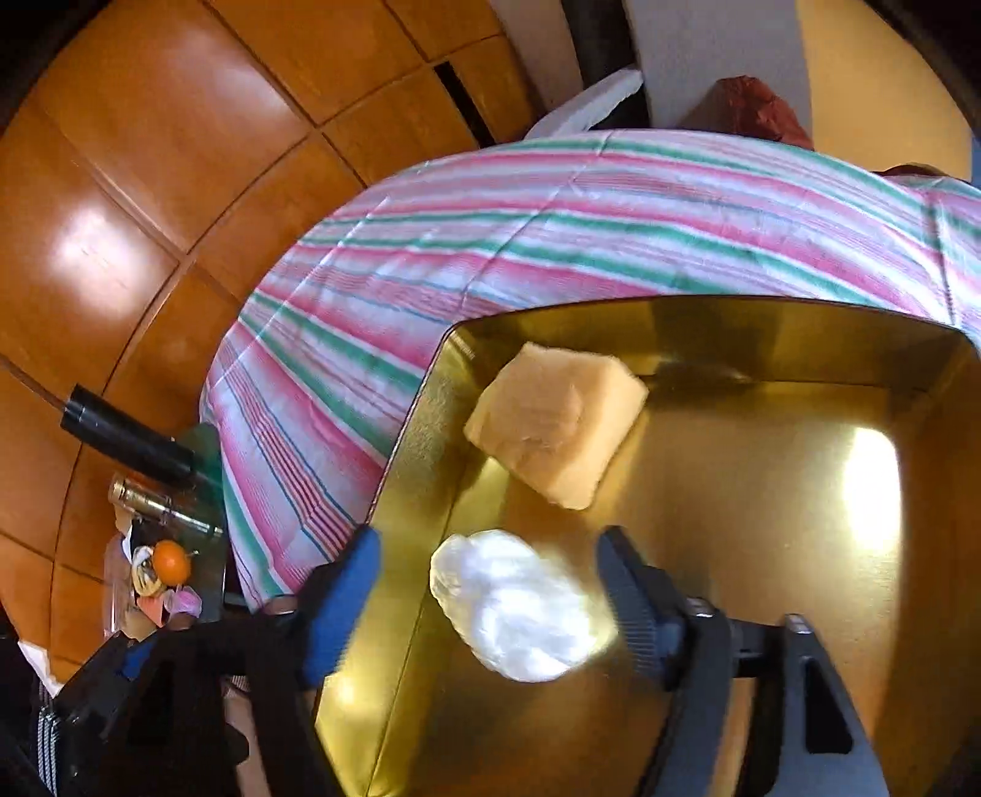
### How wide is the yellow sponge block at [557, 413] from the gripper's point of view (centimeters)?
about 6.1 cm

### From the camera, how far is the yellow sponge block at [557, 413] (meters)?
about 0.142 m

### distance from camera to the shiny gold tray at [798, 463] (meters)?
about 0.122 m

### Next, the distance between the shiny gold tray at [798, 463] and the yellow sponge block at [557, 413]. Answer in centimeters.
about 11.3 cm

